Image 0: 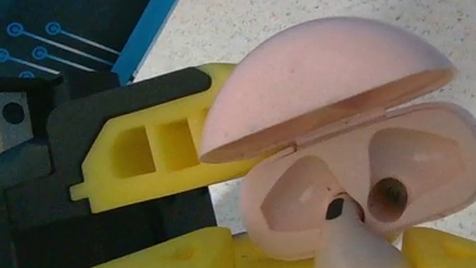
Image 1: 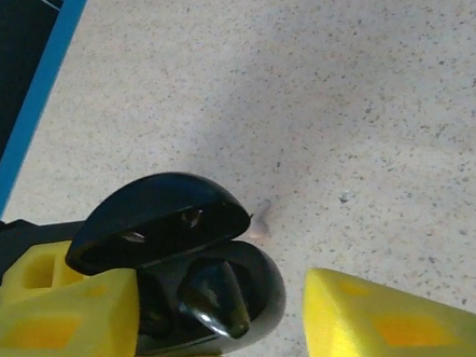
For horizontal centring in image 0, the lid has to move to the left.
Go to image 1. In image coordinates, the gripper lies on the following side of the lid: right.
